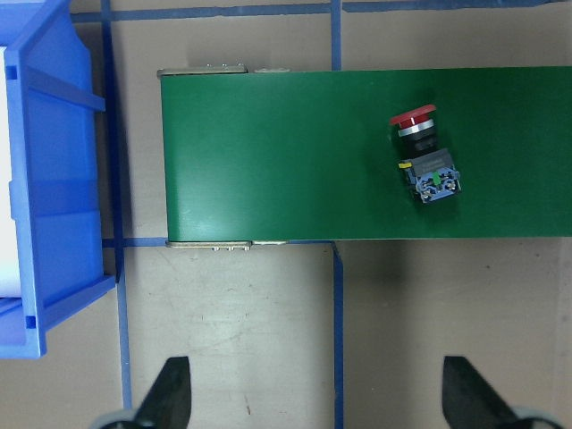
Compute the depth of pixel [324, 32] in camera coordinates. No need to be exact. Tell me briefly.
Looking through the camera, pixel [324, 32] is about 44 cm away.
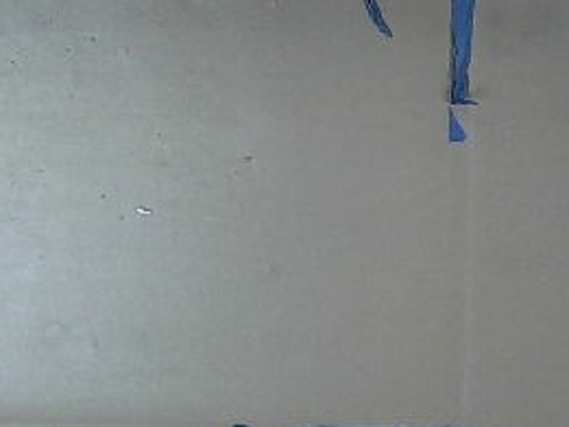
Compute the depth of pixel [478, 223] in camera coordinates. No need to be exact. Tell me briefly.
Looking through the camera, pixel [478, 223] is about 45 cm away.
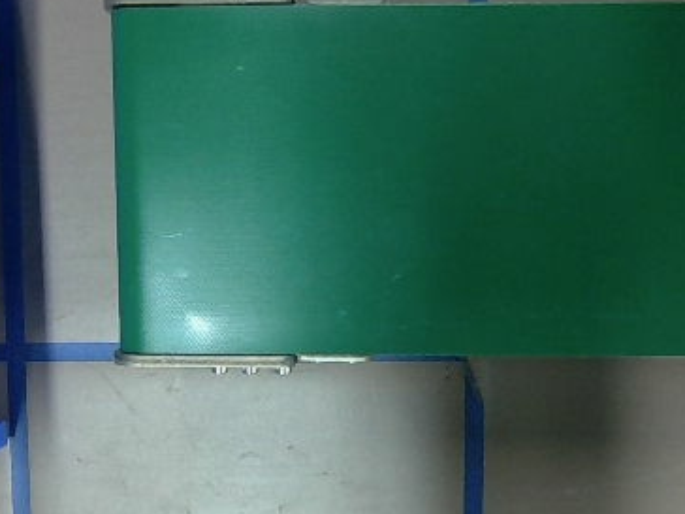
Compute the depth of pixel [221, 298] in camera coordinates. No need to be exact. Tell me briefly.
Looking through the camera, pixel [221, 298] is about 40 cm away.
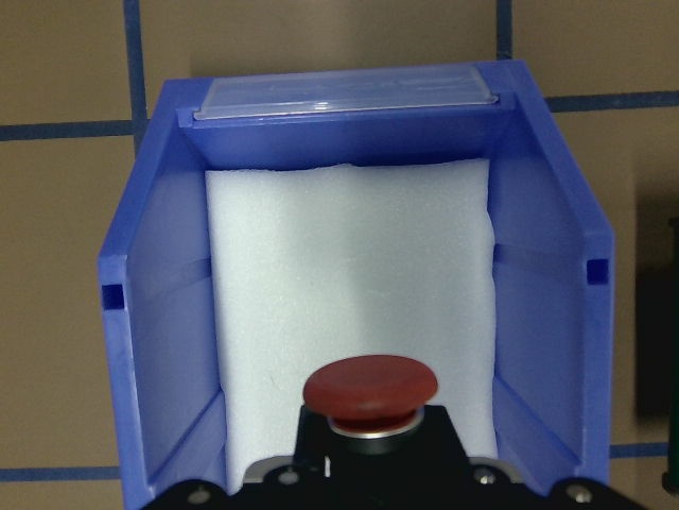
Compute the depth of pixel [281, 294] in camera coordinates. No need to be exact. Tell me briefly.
Looking through the camera, pixel [281, 294] is about 31 cm away.
